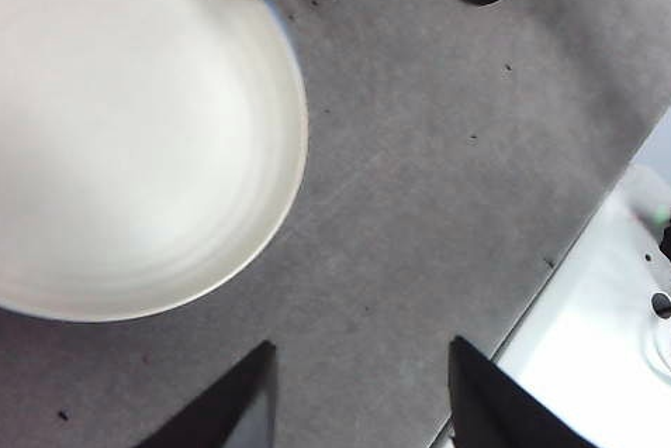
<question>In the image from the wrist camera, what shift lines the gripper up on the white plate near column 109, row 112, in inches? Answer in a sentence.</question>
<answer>Before approaching the white plate, the arm must first move 4.9 in to the left and 0.2 in up.</answer>
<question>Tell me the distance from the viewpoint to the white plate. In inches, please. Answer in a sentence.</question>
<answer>The white plate is at a depth of 12.3 in.</answer>
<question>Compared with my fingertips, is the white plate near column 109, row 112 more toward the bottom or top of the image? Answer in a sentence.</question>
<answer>The white plate near column 109, row 112 is closer to the top edge than the fingertips.</answer>
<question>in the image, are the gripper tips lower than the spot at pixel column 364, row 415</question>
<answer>No.</answer>
